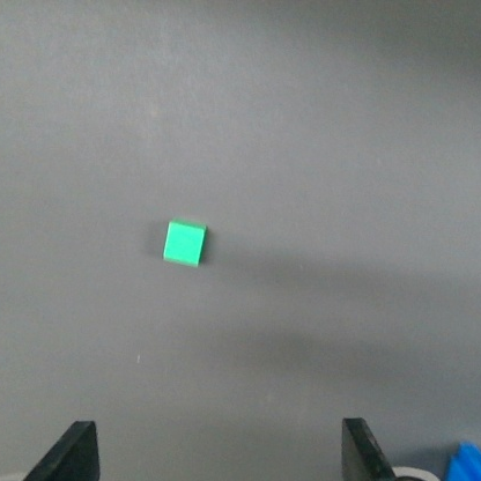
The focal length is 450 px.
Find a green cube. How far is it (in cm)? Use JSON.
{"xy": [185, 236], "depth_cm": 44.5}
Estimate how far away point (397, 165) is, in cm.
45.6
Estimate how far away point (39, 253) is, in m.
0.470
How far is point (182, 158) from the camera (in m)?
0.453
